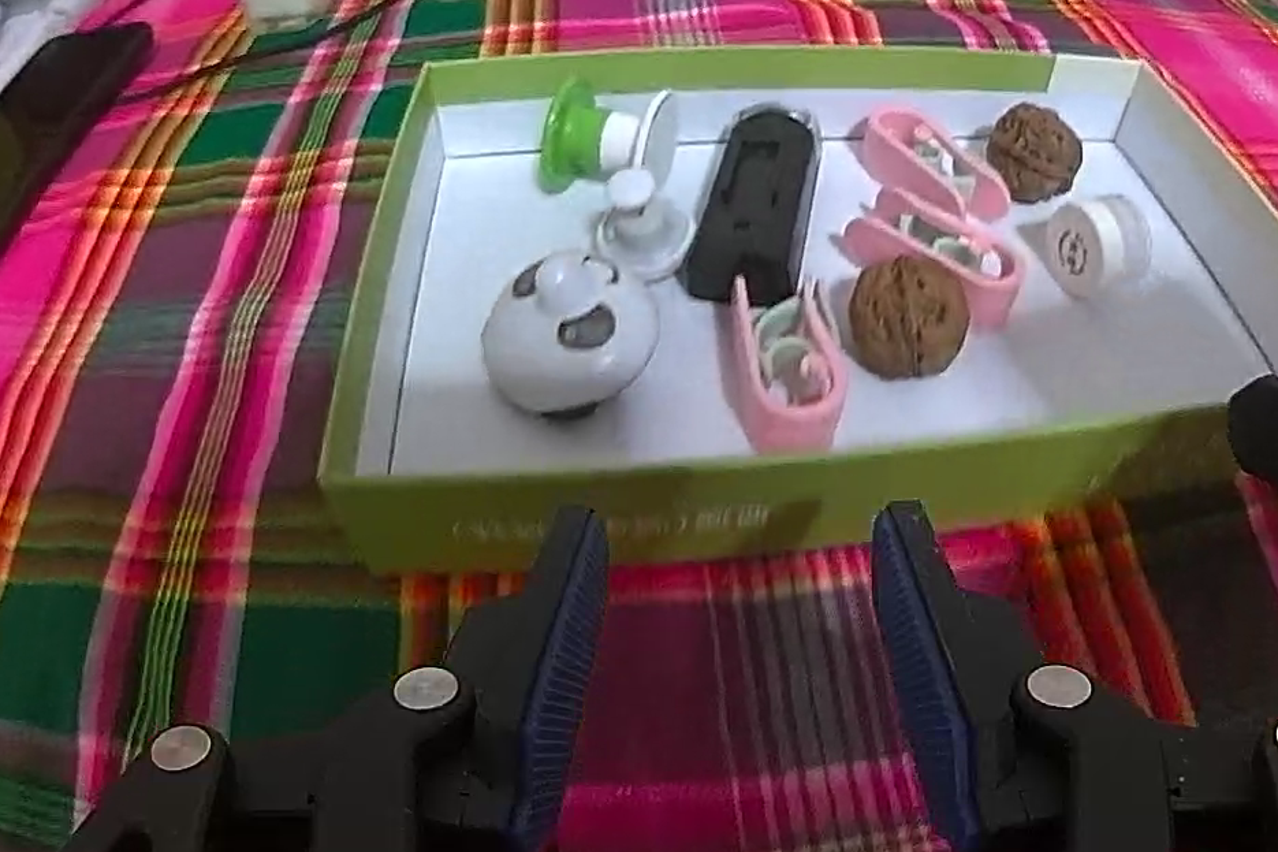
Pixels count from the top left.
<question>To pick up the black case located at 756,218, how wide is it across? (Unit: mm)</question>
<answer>28 mm</answer>
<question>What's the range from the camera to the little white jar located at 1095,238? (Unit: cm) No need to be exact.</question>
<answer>21 cm</answer>
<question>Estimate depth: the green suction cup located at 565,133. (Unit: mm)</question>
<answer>224 mm</answer>
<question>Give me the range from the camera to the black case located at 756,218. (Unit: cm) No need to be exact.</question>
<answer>21 cm</answer>
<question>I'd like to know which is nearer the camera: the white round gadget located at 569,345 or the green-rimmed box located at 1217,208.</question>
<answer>the white round gadget</answer>
